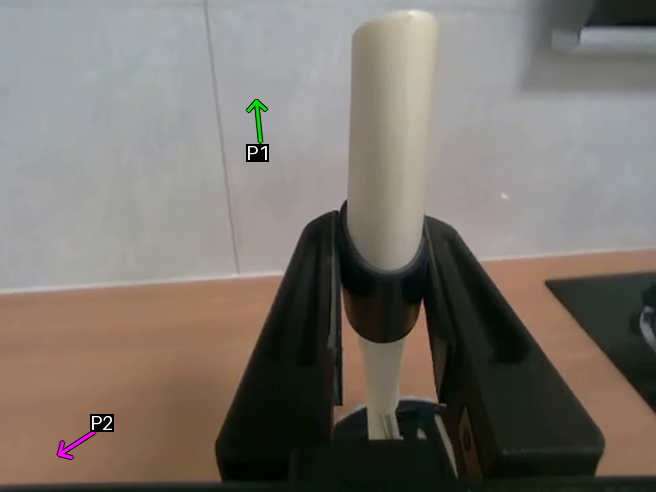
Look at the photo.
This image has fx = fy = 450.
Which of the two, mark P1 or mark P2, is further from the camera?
mark P1
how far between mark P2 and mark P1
46.9 cm
